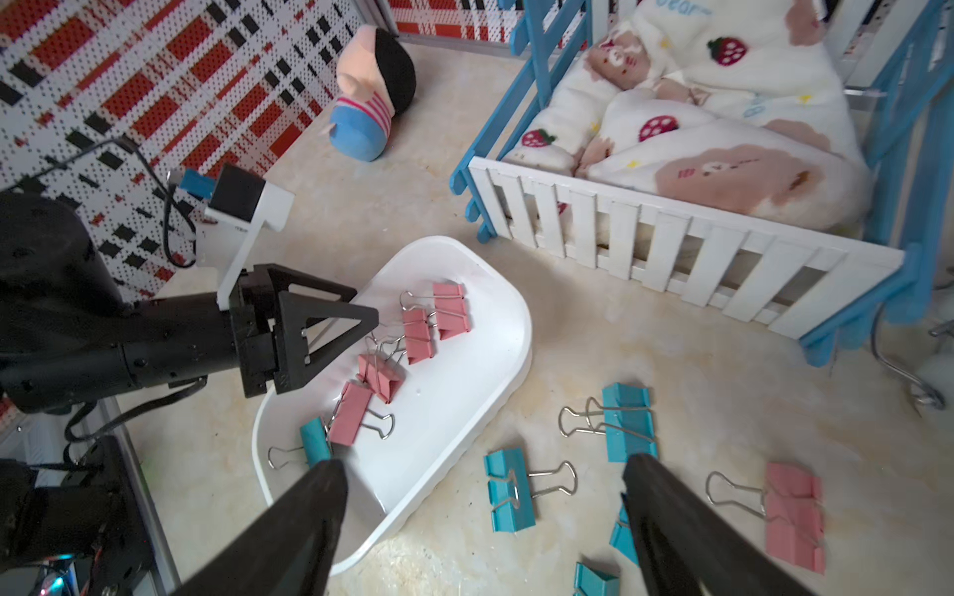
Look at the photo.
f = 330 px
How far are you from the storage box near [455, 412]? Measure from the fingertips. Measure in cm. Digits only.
22.0
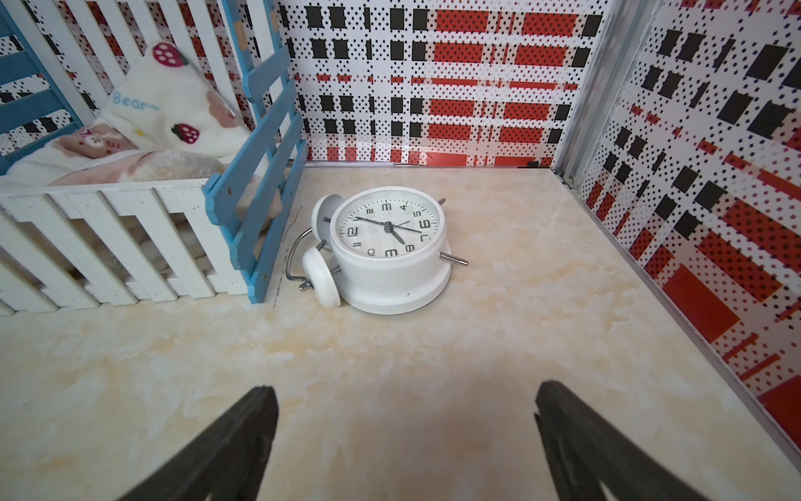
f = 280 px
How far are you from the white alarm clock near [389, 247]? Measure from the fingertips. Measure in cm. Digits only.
14.4
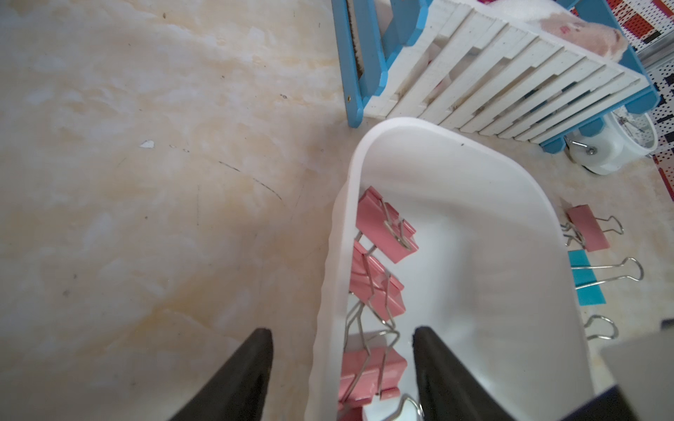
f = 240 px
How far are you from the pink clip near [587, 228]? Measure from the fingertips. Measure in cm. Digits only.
35.4
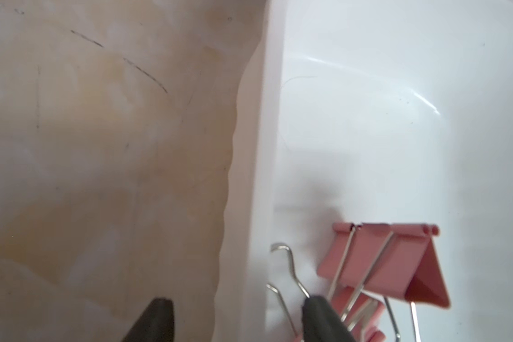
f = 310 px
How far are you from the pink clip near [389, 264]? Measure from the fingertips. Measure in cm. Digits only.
6.0
